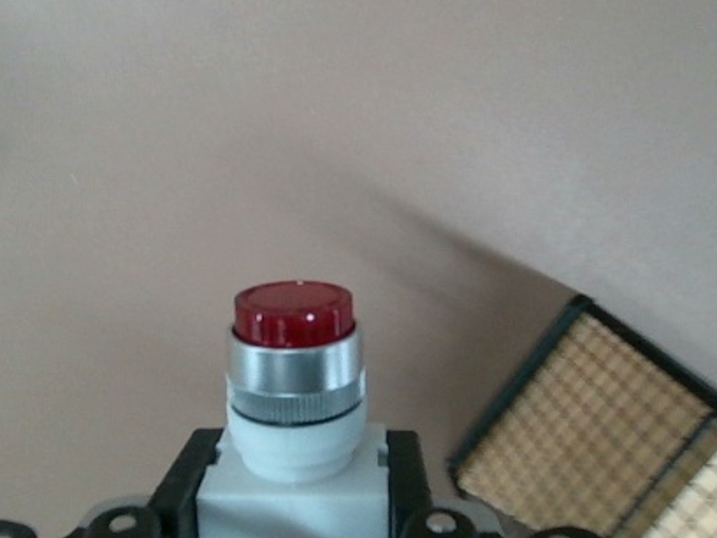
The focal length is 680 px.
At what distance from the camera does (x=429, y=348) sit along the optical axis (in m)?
0.469

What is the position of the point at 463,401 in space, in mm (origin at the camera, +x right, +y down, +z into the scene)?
(73, 92, 484)

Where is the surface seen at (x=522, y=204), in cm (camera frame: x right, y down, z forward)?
(10.7, -4.2, 44.6)

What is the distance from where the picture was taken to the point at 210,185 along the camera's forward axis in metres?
0.414

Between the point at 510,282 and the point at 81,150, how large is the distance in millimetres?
285

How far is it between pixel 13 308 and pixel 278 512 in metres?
0.354

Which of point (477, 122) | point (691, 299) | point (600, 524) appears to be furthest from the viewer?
point (691, 299)

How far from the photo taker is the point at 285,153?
41.4 cm

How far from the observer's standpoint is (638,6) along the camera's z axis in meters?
0.416

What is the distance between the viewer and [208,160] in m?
0.409

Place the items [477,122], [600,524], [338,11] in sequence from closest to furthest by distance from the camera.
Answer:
1. [600,524]
2. [338,11]
3. [477,122]

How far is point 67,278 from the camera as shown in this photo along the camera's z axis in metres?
0.419

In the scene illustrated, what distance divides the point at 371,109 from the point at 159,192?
13.9 cm

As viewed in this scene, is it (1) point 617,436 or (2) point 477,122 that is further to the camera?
(2) point 477,122

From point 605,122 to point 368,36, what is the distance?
0.536 feet

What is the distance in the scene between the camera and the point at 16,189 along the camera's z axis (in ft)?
1.306

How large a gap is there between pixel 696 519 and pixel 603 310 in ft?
0.506

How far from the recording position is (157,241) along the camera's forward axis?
16.52 inches

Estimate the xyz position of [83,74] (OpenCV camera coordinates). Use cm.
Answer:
(-15.9, -11.2, 38.4)

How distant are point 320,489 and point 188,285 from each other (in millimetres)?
320

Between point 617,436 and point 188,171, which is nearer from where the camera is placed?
point 617,436

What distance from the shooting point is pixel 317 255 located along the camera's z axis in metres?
0.437

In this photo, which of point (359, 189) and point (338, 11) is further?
point (359, 189)
